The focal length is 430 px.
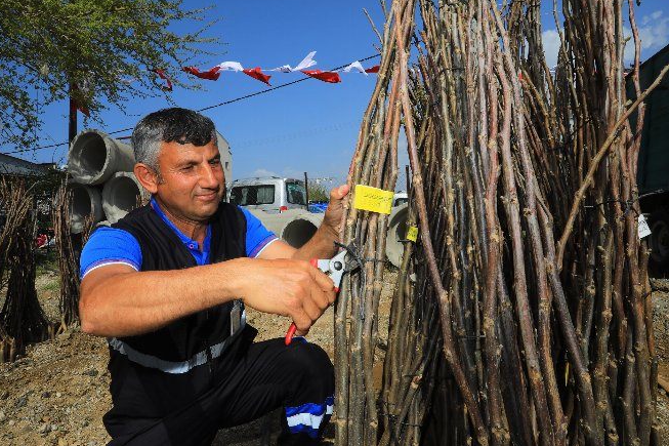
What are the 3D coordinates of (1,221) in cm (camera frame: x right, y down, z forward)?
(-313, -1, 410)

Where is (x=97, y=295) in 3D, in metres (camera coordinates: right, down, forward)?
(-0.74, 0.23, 1.37)

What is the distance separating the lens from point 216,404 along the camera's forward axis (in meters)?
1.93

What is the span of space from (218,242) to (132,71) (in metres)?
9.20

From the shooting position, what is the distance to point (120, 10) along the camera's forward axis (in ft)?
28.7

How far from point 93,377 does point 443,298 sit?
10.6ft

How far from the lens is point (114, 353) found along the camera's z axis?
193 centimetres

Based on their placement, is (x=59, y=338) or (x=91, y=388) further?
(x=59, y=338)

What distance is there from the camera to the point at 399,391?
1.67 metres

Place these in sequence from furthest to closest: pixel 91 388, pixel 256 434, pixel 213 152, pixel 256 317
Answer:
pixel 256 317 > pixel 91 388 > pixel 256 434 > pixel 213 152

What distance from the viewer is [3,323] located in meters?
3.97

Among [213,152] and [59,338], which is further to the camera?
[59,338]

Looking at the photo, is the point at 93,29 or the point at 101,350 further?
the point at 93,29

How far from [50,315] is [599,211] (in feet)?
19.5

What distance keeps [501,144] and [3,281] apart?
4.67 m

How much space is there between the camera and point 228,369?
202 centimetres

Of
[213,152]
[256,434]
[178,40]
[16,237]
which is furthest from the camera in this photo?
[178,40]

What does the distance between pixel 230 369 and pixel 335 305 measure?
0.86 metres

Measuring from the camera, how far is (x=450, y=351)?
1422 mm

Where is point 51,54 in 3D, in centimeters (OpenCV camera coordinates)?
(-529, -315, 809)

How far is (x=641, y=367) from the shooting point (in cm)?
156

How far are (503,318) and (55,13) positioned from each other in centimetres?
934

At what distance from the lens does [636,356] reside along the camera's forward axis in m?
1.56
